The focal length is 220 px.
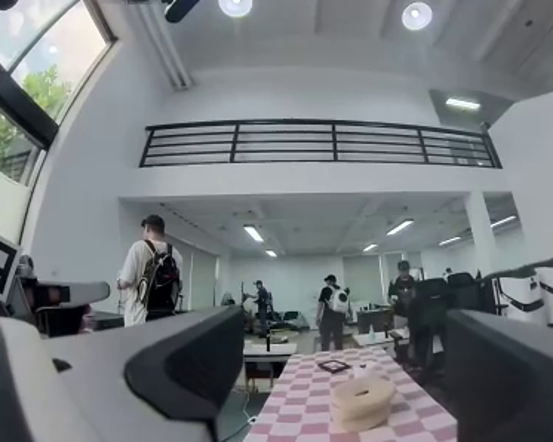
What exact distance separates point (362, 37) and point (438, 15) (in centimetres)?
185.0

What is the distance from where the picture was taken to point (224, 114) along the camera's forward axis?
3.738m

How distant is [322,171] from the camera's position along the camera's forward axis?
2.905 meters

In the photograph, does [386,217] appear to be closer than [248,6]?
No

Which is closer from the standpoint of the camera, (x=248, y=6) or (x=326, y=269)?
(x=248, y=6)

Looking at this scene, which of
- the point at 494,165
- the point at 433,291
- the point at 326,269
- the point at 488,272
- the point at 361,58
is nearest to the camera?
the point at 433,291

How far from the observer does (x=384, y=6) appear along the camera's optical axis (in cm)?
305.0

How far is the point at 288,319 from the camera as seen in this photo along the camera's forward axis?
716.9 centimetres

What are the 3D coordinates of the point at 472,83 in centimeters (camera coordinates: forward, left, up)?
(324.9, -426.5, 315.9)

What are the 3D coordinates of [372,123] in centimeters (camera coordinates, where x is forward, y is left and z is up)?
(317.8, -150.6, 158.8)

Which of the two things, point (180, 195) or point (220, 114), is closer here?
point (180, 195)

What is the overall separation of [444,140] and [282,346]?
4.141 meters

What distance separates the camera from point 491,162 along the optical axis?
2842mm

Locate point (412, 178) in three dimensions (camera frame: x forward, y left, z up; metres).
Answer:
(2.719, -1.901, 0.592)

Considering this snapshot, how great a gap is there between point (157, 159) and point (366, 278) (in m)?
6.753

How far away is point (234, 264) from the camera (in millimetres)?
7711

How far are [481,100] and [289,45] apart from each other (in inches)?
188.05

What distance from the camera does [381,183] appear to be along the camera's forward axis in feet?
9.050

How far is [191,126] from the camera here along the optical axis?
11.817ft

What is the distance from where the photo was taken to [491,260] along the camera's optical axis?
2.260 metres

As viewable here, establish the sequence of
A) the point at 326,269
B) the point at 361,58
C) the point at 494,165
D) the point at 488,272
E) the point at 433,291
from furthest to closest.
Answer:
1. the point at 326,269
2. the point at 361,58
3. the point at 494,165
4. the point at 488,272
5. the point at 433,291

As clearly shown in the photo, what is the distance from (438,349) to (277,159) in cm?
312.8

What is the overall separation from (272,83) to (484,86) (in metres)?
4.924
